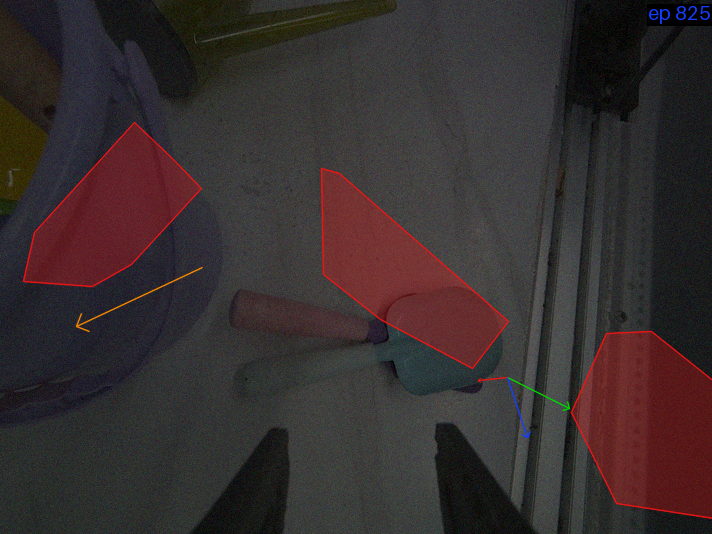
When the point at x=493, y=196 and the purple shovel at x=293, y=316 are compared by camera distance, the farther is the point at x=493, y=196.
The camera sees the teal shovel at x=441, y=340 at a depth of 23.1 cm.
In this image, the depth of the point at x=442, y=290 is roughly 24.3 cm.
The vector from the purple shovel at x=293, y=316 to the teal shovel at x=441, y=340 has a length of 11.3 cm.
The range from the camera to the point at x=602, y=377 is 26.0 cm.
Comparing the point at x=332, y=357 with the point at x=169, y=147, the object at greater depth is the point at x=332, y=357.
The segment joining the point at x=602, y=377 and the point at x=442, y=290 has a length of 16.0 cm.
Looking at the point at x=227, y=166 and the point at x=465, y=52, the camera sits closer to the point at x=227, y=166.
